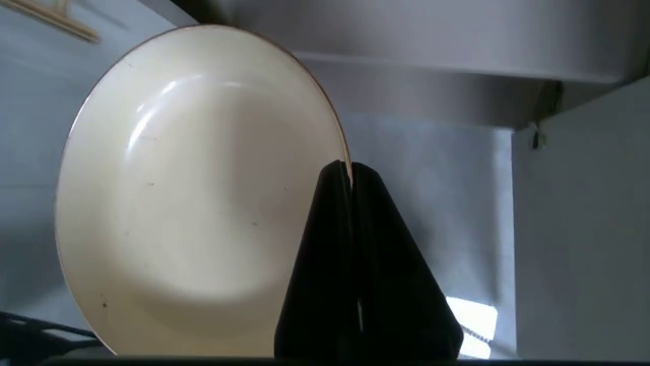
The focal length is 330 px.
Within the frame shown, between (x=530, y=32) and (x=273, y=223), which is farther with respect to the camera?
(x=530, y=32)

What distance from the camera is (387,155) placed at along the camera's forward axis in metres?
0.760

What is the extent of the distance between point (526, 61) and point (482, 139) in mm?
418

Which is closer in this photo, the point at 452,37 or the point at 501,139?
the point at 452,37

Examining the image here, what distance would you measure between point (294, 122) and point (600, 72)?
1.025 ft

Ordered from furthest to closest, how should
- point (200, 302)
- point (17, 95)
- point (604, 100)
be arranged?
point (17, 95)
point (604, 100)
point (200, 302)

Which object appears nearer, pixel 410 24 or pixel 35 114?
pixel 410 24

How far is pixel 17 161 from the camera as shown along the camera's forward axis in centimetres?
57.6

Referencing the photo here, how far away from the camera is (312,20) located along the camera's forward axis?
0.362 meters

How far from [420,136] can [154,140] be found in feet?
2.116

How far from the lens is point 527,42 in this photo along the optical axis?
0.319m

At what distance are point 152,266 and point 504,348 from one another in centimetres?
81.7

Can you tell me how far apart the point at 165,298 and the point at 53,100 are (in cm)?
64.7

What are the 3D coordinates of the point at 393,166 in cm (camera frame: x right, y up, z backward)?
(15.9, 3.4, -75.9)

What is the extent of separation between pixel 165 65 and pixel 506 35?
31.2 centimetres

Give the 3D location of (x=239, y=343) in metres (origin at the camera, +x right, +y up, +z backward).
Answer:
(-0.039, -0.075, -0.155)

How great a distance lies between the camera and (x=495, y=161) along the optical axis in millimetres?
709

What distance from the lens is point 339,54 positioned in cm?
35.7

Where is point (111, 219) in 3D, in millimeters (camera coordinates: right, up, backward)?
(-109, -19, -171)

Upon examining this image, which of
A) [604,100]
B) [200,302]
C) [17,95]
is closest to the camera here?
[200,302]

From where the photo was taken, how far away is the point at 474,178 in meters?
0.722

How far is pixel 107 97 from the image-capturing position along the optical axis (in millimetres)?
165

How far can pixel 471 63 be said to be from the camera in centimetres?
33.0
